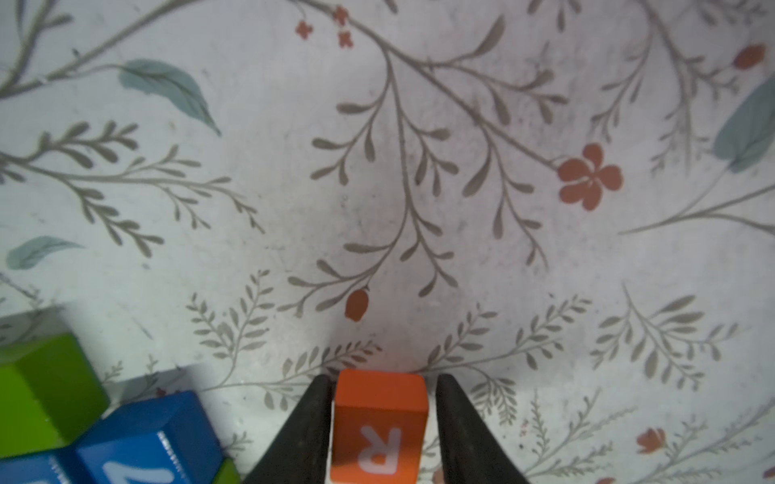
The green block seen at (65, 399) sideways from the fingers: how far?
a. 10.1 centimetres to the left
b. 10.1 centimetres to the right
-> a
